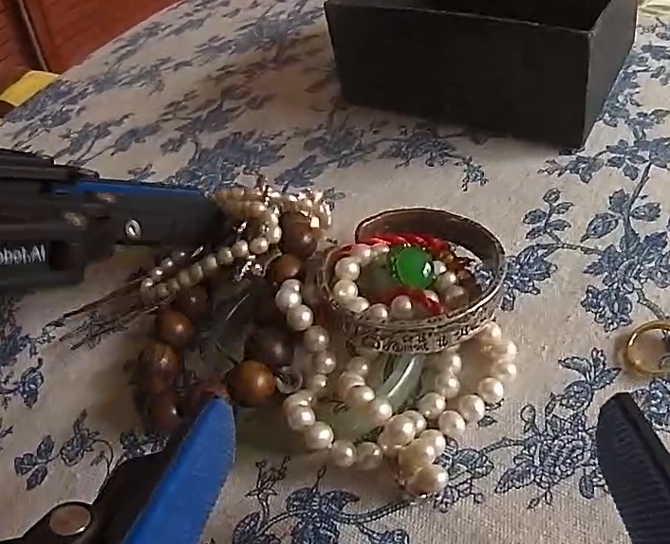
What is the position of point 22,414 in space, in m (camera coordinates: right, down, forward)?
(-0.118, 0.053, 0.191)

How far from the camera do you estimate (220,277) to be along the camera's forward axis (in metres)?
0.206

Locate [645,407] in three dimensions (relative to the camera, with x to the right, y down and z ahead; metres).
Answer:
(0.089, 0.040, 0.149)

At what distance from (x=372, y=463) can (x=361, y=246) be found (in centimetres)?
7.3

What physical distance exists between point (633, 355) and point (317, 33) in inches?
12.10

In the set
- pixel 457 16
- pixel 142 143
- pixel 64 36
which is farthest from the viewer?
pixel 64 36

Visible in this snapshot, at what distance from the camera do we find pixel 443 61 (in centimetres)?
24.4

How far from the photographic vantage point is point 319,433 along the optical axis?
0.151 m

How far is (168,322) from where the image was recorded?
0.195m

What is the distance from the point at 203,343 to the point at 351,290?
5.7 centimetres

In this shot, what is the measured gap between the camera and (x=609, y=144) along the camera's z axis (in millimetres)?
236

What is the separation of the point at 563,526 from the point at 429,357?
6.4 centimetres

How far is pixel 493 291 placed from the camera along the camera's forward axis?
0.166 metres

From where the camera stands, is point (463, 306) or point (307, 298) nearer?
point (463, 306)

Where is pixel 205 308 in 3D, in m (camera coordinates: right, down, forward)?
(-0.046, 0.013, 0.204)

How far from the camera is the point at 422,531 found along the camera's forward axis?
0.140 m

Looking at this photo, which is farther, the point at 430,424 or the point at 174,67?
the point at 174,67

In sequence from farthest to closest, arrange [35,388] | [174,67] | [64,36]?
1. [64,36]
2. [174,67]
3. [35,388]

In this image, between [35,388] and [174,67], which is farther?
[174,67]

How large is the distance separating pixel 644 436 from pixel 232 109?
28.3 cm

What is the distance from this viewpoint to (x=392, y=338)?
16.5cm

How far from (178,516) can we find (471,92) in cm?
21.7

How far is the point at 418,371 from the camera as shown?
0.169 meters
